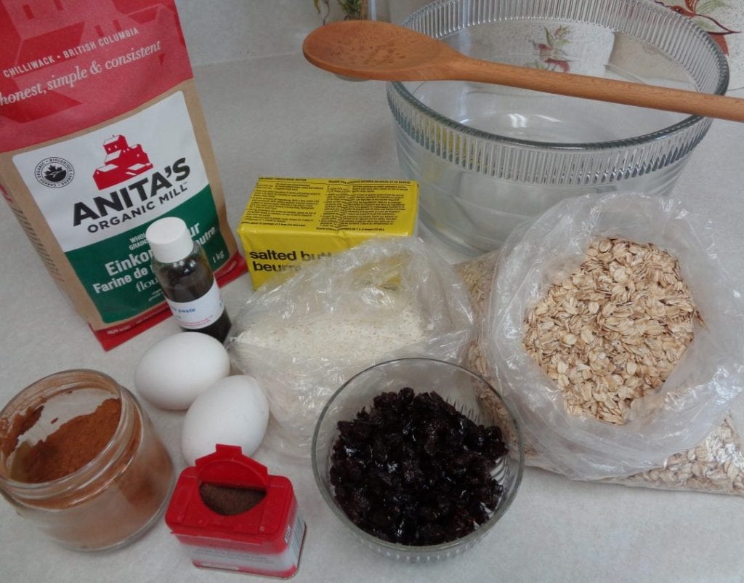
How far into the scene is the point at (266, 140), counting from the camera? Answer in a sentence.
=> The distance between the lens and the point at (266, 140) is 760 millimetres.
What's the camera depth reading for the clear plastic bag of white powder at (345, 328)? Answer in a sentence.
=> The distance from the camera to the clear plastic bag of white powder at (345, 328) is 584 millimetres.
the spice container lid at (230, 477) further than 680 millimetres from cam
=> No.
